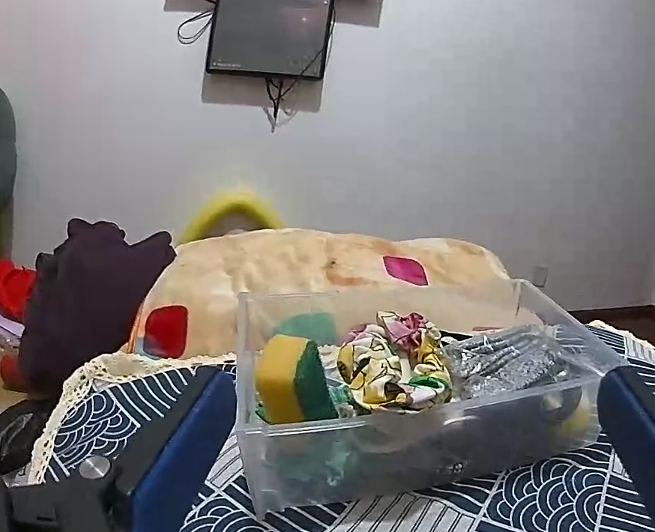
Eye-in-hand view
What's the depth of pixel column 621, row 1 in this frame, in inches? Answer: 59.1
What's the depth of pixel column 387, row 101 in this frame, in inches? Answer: 61.2
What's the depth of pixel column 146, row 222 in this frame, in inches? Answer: 62.1
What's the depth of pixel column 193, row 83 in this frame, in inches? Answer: 56.7
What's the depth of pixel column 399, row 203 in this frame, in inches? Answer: 66.6
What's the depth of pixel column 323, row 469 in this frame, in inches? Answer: 9.6
